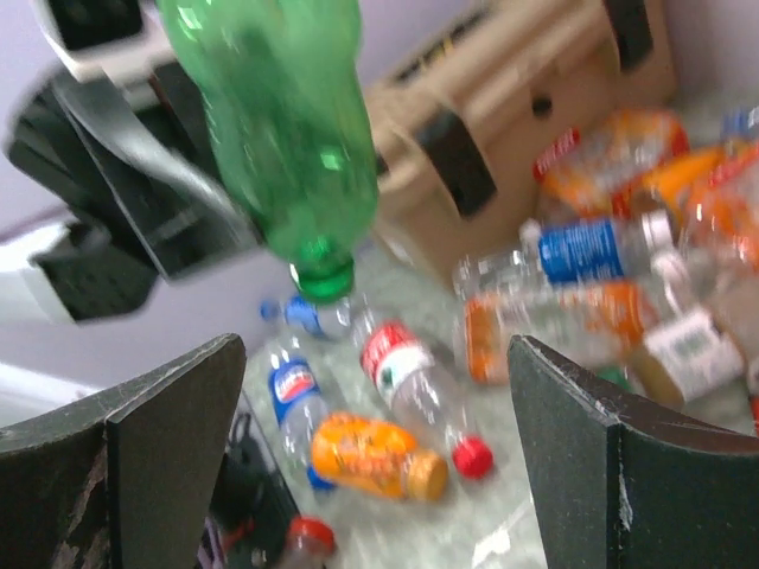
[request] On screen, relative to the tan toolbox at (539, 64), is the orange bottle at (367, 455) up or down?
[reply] down
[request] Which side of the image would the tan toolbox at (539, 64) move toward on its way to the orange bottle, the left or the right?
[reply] left
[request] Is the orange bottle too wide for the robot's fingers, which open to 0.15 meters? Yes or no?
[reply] no
